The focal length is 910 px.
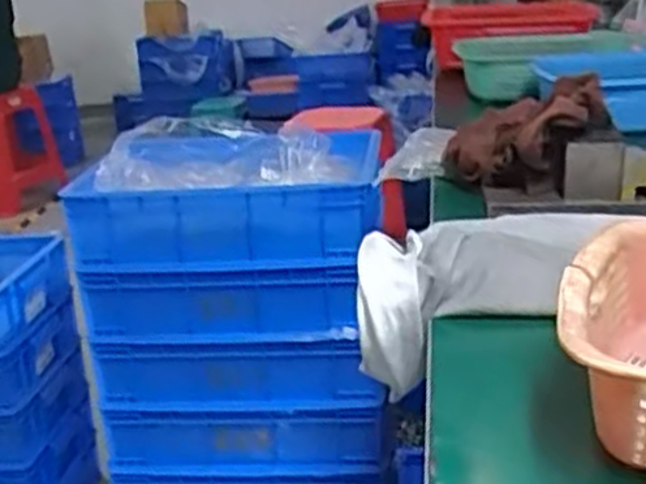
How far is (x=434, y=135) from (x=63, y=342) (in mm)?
836

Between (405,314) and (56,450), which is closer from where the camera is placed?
(405,314)

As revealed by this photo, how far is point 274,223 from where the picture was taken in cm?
114.9

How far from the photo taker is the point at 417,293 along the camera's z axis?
66.5cm

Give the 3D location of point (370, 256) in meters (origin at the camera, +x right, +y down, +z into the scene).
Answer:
(0.037, 0.012, 0.704)

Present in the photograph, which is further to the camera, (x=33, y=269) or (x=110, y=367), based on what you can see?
(x=33, y=269)

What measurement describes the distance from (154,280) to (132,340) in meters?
0.097

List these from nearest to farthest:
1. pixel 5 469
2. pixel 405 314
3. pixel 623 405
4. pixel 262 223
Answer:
1. pixel 623 405
2. pixel 405 314
3. pixel 262 223
4. pixel 5 469

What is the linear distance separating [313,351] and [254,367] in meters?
0.086

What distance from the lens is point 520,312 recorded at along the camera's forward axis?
646 mm

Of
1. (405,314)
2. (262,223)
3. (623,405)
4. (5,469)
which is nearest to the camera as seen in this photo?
(623,405)

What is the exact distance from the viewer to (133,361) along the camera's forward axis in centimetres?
122.3

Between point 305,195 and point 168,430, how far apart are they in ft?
1.290

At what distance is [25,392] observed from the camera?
1.458 m

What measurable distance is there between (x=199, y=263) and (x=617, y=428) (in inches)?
30.19

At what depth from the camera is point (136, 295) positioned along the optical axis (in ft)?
3.897

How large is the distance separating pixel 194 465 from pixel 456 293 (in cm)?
72.4

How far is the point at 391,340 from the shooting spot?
2.223 feet

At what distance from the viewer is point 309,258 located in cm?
115.2

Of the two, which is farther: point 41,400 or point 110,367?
point 41,400

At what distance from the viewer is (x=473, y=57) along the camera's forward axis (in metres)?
1.343

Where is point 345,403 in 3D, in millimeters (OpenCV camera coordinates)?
(31, 217, 1218)

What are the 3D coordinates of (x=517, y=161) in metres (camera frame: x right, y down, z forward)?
(0.193, -0.080, 0.902)
